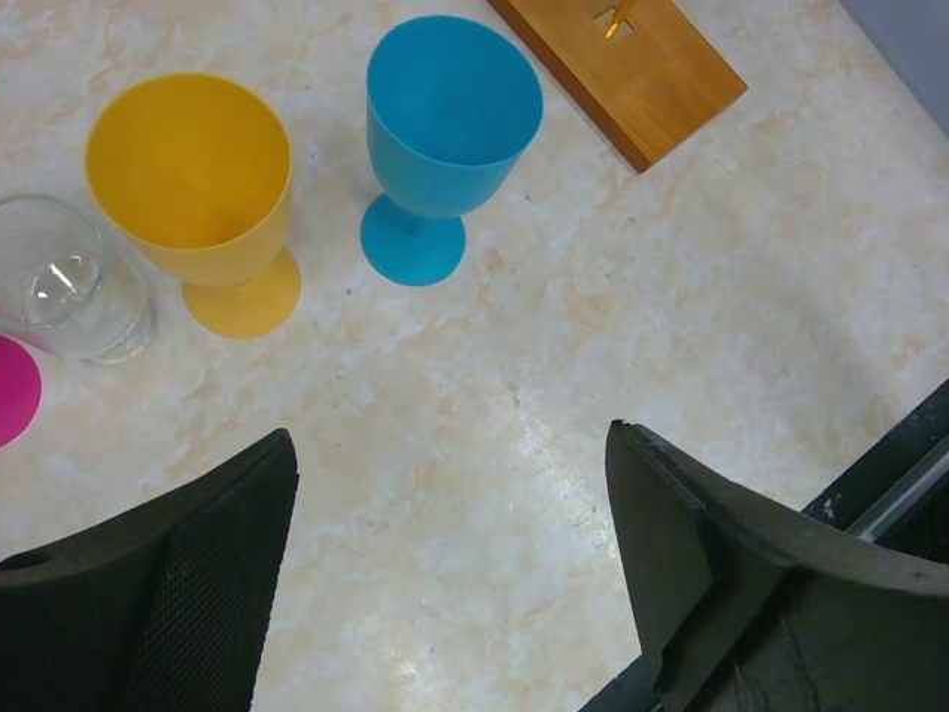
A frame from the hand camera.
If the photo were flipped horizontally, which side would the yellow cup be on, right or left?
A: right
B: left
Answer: A: right
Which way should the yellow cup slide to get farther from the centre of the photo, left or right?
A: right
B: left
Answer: B: left
